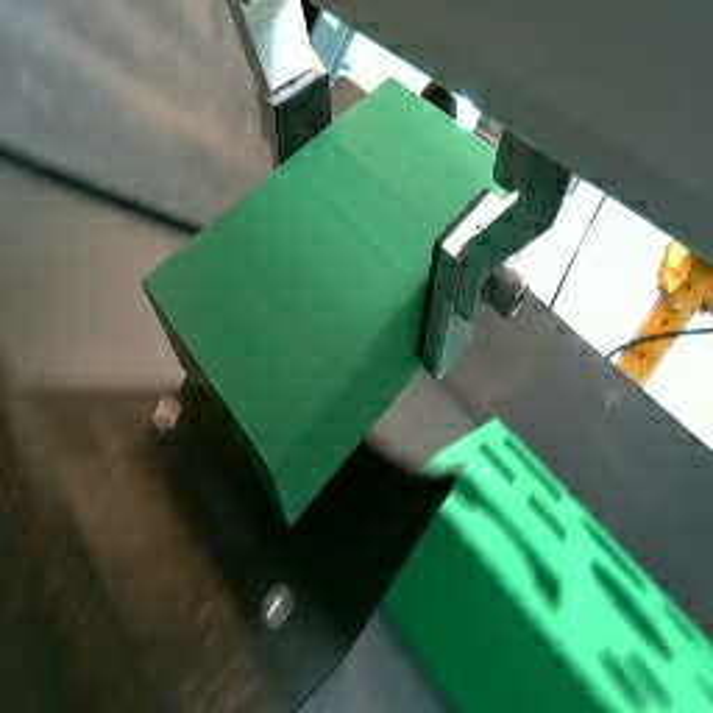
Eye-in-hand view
### which one closer to camera, pixel (168, 252) or pixel (277, 48)?
pixel (277, 48)

### Does pixel (360, 304) or pixel (229, 502) sit farther from the camera?
pixel (229, 502)

### Quick one: depth of pixel (151, 655), in centimeters?
11.7 cm

### Need depth of pixel (129, 460) from the camera. (in centimeters)
15.7 cm

### Range to pixel (438, 630), in centimeters?
18.8 cm

